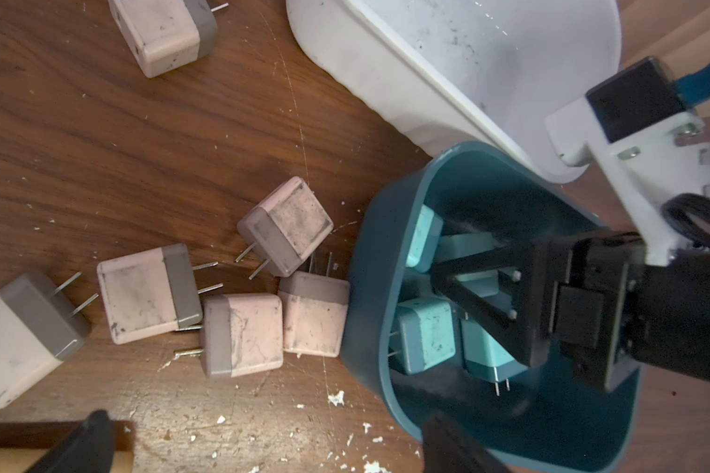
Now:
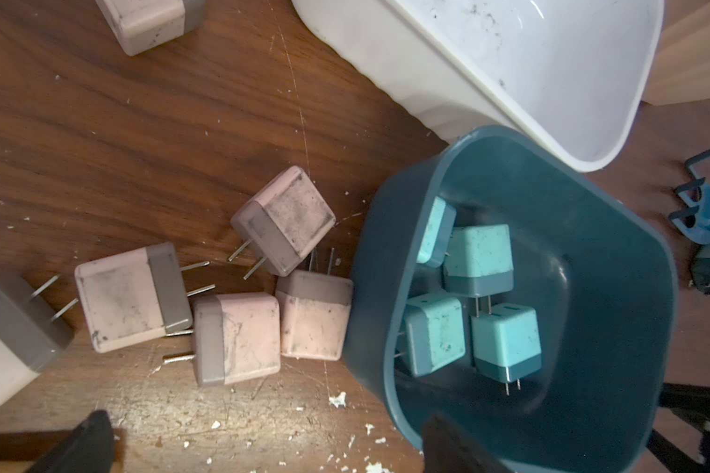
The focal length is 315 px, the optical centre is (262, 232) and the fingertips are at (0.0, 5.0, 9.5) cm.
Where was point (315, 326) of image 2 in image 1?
[315, 323]
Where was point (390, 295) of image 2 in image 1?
[382, 297]
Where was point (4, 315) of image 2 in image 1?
[33, 306]
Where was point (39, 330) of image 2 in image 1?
[63, 321]
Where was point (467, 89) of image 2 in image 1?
[450, 111]
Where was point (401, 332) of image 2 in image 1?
[394, 332]
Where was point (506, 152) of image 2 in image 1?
[485, 165]
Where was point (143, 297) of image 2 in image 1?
[158, 292]
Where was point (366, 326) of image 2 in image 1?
[362, 325]
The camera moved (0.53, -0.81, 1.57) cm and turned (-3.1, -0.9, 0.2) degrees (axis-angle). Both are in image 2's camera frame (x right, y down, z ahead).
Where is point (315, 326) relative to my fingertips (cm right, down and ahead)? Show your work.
Same point in image 1: (315, 323)
Lens distortion: small
Corrected for the turn = (315, 323) rotated by (3.1, 0.9, -0.2) degrees = (320, 305)
Shift in y = 305 − 326 = -21 px
Pixels from centre = 305 − 232 = 73 px
Depth = (focal length × move down − pixels from centre × move ahead) / shift = (315 × (-0.81) − 73 × 1.57) / (-21) = (-255.15 − 114.61) / (-21) = -369.76 / (-21) = 17.6 cm
Right of the camera ≈ 3.0 cm
Down from the camera ≈ 4.9 cm
Offset = (right, down, depth) − fingertips = (3.0, 4.9, 17.6) − (0.0, 5.0, 9.5) = (3.0, -0.1, 8.1) cm
Between the fingers? no
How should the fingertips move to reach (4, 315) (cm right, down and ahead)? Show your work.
Same point in image 1: (33, 306)
Lens distortion: small
Corrected for the turn = (33, 306) rotated by (3.1, 0.9, -0.2) degrees = (43, 288)
Shift in x = 43 − 4 = 39 px
Pixels from centre = 43 − 262 = -219 px
Depth = (focal length × move right − pixels from centre × move ahead) / shift = (315 × 0.53 − (-219) × 1.57) / 39 = (166.95 − (-343.83)) / 39 = 510.78 / 39 = 13.1 cm
Right of the camera ≈ -10.8 cm
Down from the camera ≈ 3.2 cm
Offset = (right, down, depth) − fingertips = (-10.8, 3.2, 13.1) − (0.0, 5.0, 9.5) = (-10.8, -1.8, 3.6) cm
Between the fingers? no
